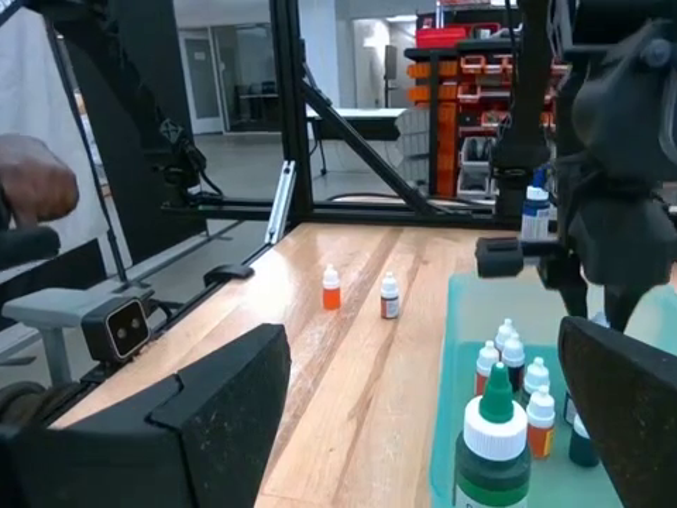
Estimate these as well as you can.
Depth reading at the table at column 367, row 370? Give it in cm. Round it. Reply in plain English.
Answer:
About 39 cm from the camera.
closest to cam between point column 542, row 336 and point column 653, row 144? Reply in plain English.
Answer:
Looks like point column 653, row 144.
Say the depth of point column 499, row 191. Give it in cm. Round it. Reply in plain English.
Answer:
Somewhere near 70 cm.
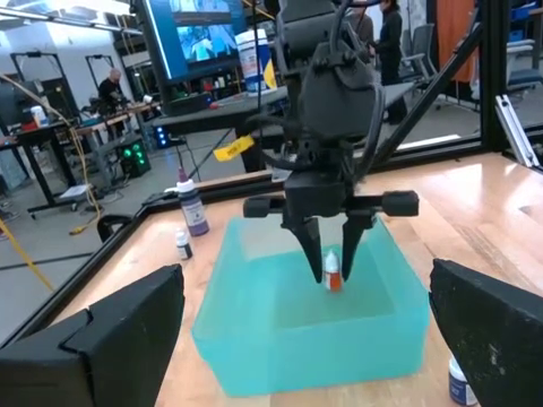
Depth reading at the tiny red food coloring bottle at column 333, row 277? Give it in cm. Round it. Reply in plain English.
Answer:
About 41 cm from the camera.
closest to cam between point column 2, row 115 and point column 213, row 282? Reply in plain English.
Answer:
Looks like point column 213, row 282.
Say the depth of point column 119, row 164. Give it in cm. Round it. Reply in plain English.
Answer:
Somewhere near 386 cm.
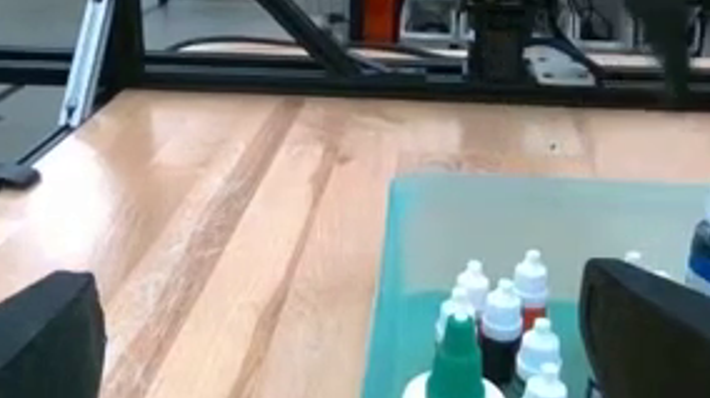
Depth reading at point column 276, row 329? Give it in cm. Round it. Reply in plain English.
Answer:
About 41 cm from the camera.
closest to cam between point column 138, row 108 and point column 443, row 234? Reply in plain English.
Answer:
Looks like point column 443, row 234.
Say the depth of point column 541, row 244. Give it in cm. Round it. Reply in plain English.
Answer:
Somewhere near 43 cm.
